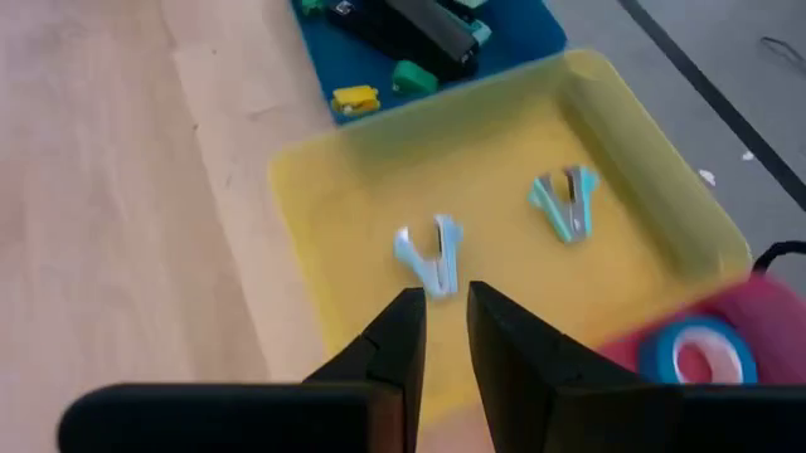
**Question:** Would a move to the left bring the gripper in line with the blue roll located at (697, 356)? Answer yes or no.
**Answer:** No

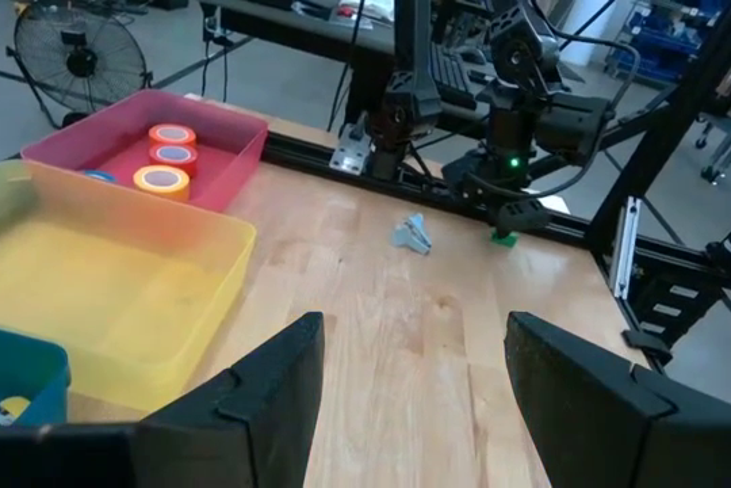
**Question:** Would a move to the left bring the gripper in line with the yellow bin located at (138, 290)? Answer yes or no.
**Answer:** Yes

